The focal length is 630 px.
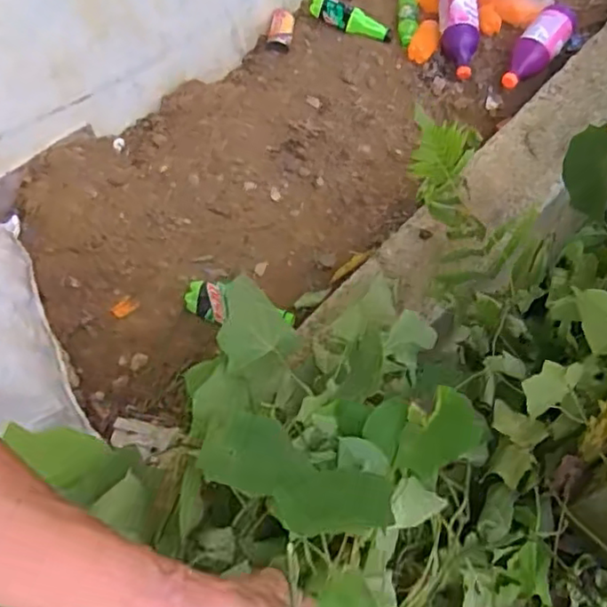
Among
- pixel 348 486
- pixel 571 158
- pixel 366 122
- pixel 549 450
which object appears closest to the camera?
pixel 348 486

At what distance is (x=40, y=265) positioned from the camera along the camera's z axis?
48.82 inches

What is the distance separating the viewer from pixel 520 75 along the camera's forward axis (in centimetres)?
126.3

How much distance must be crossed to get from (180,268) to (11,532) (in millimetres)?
909

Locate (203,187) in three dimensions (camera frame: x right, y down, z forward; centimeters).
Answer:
(-19.4, -23.6, 129.1)

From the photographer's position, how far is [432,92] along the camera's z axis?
1328 mm

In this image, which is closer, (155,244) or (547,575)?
(547,575)

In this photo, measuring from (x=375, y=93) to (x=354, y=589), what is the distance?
1.178 meters

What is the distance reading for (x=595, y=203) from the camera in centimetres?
68.5

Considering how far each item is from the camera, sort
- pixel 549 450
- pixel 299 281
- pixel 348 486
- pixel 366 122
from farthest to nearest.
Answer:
pixel 366 122
pixel 299 281
pixel 549 450
pixel 348 486

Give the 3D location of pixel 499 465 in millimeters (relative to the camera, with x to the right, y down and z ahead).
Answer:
(231, 187, 727)

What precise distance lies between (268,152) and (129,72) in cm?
30.5

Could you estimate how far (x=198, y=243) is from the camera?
1225 millimetres

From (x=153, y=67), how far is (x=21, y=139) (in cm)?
28.1

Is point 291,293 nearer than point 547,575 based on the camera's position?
No

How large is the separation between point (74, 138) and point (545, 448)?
41.29 inches

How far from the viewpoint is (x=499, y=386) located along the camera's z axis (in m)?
0.776

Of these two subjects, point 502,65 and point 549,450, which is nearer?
point 549,450

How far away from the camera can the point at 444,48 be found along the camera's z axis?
1353 millimetres

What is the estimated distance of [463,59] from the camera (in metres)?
1.337

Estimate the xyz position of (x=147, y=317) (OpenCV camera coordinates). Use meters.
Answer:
(-0.270, 0.021, 1.188)

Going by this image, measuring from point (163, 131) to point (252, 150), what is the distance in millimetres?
192

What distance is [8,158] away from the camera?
3.990 ft
